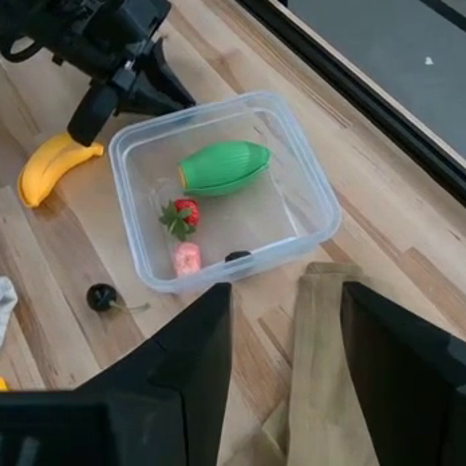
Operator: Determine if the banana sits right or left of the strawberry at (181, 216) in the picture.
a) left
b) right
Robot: a) left
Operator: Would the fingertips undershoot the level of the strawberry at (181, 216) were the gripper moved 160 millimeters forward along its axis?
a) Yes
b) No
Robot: a) Yes
